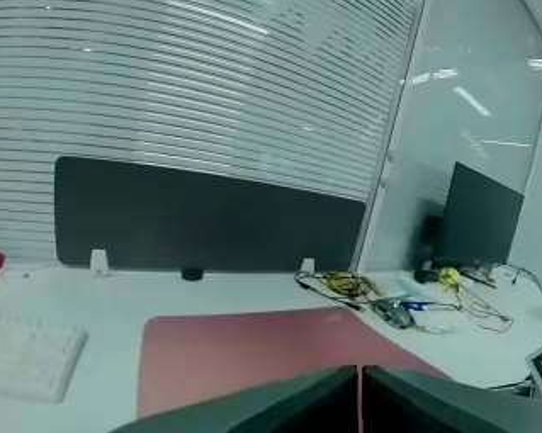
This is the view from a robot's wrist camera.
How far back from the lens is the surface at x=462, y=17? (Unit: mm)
705
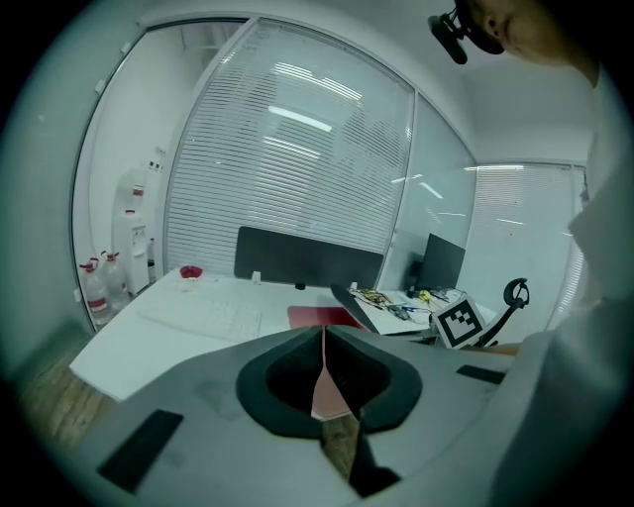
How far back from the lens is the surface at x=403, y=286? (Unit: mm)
1046
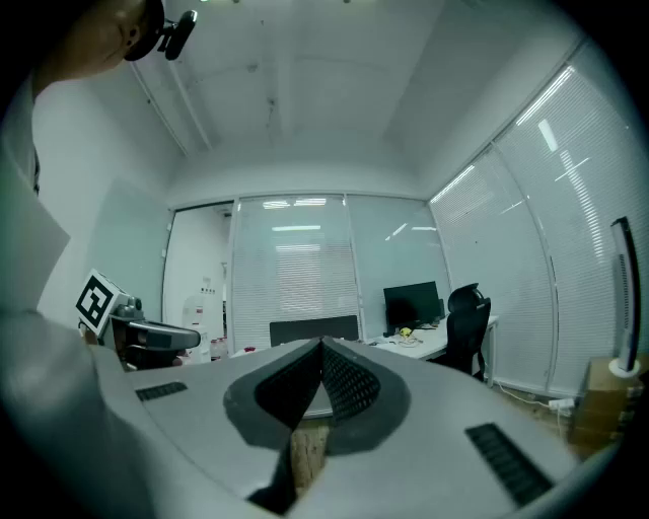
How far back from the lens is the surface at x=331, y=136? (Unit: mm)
1957
